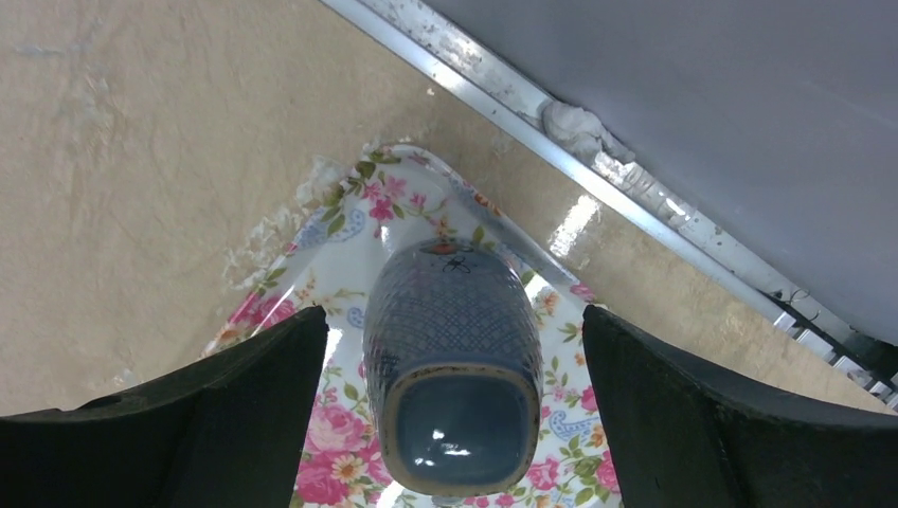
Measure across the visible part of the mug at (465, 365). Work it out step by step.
Real size ≈ 5.2 cm
Edges: (366, 378), (542, 356)
Size in pixels = sqrt((542 - 366)^2 + (378 - 356)^2) = 177 px
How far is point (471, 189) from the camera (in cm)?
17.8
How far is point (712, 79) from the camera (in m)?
0.140
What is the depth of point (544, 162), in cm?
19.3
